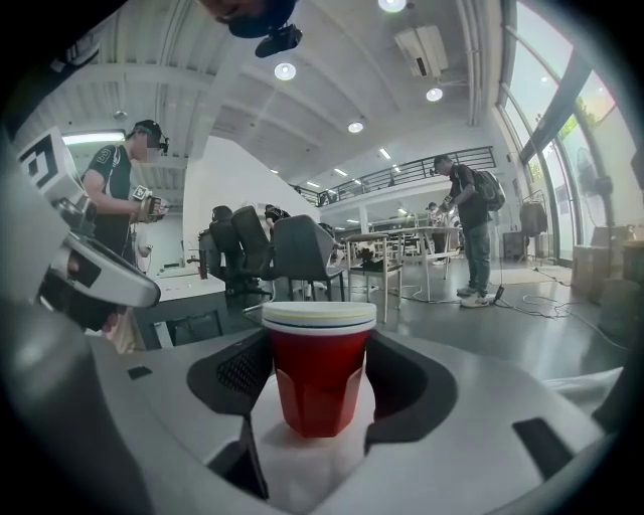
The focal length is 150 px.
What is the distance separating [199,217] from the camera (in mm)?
2361

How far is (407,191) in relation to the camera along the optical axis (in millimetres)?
4810

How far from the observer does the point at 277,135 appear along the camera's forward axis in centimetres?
547.5

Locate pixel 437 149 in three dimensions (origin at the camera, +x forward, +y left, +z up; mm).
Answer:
(3932, -4157, 3771)

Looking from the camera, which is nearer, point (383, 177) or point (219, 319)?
point (219, 319)

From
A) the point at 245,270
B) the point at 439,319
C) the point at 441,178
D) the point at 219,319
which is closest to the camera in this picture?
the point at 219,319

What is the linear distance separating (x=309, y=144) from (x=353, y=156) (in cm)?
221.6

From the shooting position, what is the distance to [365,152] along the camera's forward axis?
571.7 cm

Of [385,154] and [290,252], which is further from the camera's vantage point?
[385,154]

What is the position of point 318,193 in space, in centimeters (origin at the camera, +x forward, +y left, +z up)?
(790.6, 10.7, 335.8)

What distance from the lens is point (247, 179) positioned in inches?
135.44

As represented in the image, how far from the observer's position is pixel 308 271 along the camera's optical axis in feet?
3.305

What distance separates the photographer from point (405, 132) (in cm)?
447.6

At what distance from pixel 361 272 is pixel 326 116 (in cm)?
683.6

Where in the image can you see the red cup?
(319,378)

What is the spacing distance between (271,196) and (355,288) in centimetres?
344.3

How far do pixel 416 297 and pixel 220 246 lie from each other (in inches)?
89.42

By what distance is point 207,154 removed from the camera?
2.544 m
